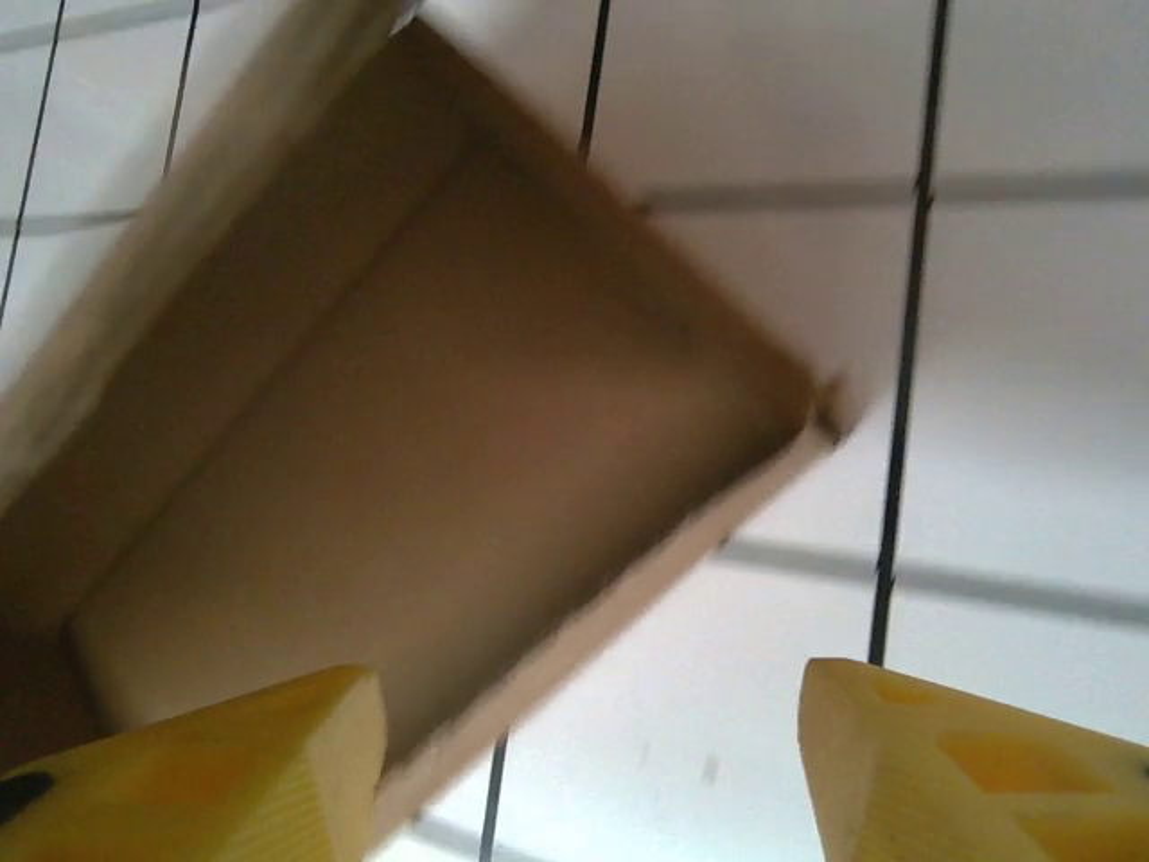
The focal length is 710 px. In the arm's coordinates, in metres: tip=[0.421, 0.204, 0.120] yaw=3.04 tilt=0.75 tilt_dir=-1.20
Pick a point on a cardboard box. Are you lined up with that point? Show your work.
Cardboard box: at (388, 403)
Where the gripper would land if lowered vertically: (741, 635)
Error right in the image ≈ -0.115 m
Error up in the image ≈ 0.075 m
Image right, in the arm's axes = (cos(yaw), sin(yaw)) = (cos(3.04), sin(3.04)) = (-0.995, 0.101)
Image up, in the arm's axes = (-sin(yaw), cos(yaw)) = (-0.101, -0.995)
Move = error right * image right + error up * image up = -0.115 * (-0.995, 0.101) + 0.075 * (-0.101, -0.995) = (0.107, -0.086) m
Target = tip + move = (0.421, 0.204) + (0.107, -0.086) = (0.528, 0.118) m
Distance to move = sqrt(0.107^2 + (-0.086)^2) = 0.137 m
Lined up (within 0.02 m)? 0.137 >= 0.02, so no
